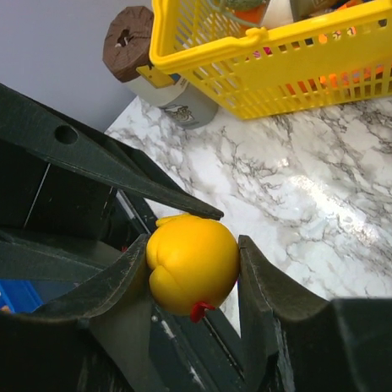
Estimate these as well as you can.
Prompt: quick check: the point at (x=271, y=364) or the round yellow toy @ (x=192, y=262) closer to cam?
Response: point at (x=271, y=364)

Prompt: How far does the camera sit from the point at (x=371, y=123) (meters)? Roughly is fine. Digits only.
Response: 0.52

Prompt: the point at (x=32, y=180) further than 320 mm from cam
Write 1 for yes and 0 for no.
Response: 0

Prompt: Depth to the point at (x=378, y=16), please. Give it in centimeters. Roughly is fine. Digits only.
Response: 32

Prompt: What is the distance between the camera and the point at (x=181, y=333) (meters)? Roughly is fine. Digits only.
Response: 0.58

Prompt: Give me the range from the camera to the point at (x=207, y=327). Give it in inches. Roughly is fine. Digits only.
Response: 22

